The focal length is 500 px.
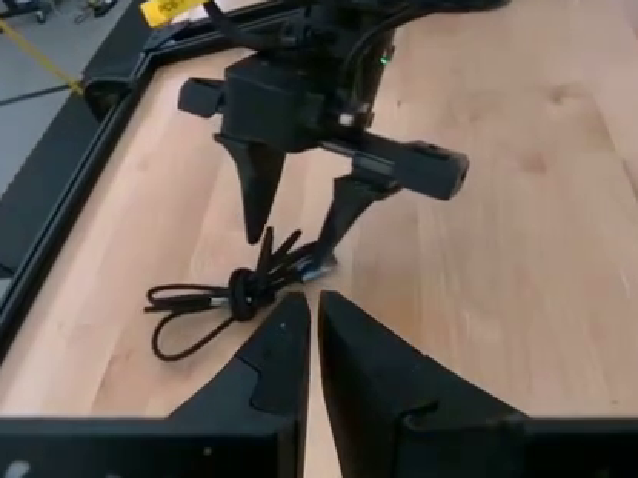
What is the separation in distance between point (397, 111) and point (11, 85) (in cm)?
357.2

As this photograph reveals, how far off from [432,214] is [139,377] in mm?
256

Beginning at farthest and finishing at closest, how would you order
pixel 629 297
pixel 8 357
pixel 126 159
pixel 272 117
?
pixel 126 159
pixel 8 357
pixel 629 297
pixel 272 117

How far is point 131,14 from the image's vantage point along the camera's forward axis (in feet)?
10.993

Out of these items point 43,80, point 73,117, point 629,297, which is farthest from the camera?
point 43,80

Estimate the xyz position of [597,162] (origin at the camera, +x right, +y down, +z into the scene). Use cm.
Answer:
(20.2, -5.6, 38.5)

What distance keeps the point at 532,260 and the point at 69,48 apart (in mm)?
3755

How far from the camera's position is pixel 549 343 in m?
0.308

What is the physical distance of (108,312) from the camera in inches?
16.37

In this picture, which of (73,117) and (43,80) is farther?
(43,80)

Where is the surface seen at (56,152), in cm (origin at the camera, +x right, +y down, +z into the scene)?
(-132.7, -43.5, 238.4)

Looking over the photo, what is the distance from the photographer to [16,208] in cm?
215.8

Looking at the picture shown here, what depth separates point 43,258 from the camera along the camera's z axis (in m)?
0.468

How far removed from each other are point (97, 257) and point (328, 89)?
314mm

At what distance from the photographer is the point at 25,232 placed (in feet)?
6.587

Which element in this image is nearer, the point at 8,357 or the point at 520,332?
the point at 520,332

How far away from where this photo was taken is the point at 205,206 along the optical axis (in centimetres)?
47.4

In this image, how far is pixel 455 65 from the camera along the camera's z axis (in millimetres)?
508

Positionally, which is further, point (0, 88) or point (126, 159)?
point (0, 88)

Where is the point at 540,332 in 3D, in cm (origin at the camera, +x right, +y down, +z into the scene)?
(13.2, 5.6, 31.4)

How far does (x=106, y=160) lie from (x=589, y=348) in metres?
0.516

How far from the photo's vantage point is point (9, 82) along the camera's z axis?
3.224 m

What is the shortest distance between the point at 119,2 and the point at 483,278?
4118 millimetres
